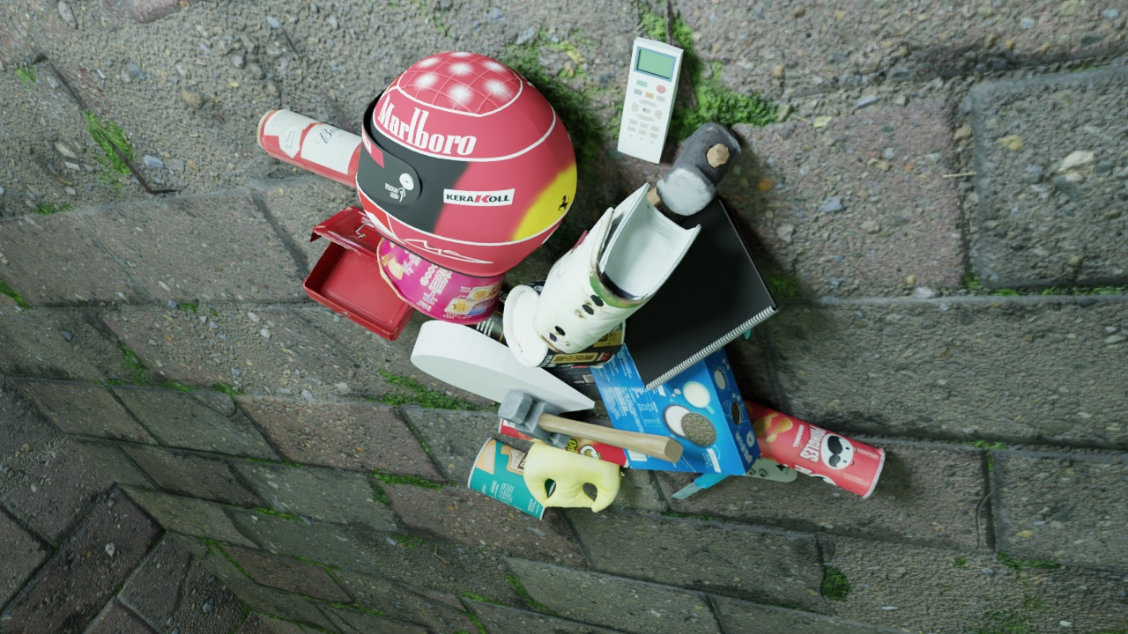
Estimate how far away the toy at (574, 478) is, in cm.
136.1
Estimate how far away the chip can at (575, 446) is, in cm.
130.4
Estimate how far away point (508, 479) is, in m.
1.402
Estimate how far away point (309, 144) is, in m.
1.047
